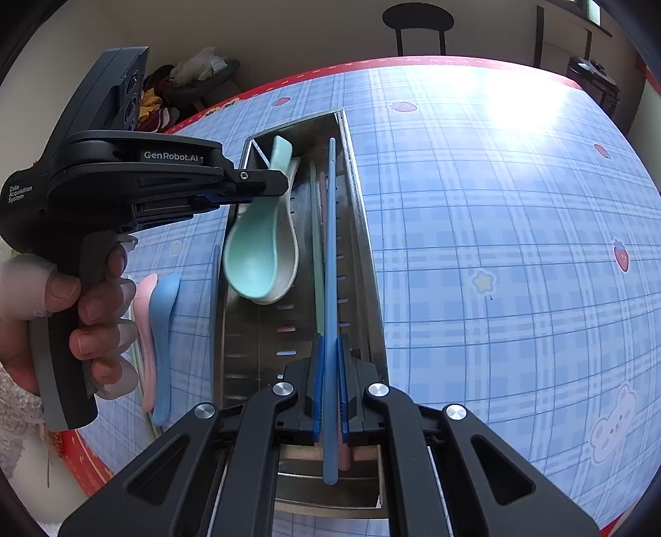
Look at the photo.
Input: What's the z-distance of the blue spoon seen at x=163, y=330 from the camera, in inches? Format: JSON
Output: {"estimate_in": 7.4}
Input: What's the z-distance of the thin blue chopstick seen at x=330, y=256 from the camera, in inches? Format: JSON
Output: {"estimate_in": 5.4}
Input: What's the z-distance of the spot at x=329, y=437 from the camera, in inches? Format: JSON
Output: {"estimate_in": 4.0}
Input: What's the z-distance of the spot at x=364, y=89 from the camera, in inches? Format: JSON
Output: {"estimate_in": 10.3}
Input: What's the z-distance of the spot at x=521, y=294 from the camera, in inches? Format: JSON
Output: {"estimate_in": 5.2}
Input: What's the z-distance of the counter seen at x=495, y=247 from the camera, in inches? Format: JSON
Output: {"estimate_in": 5.8}
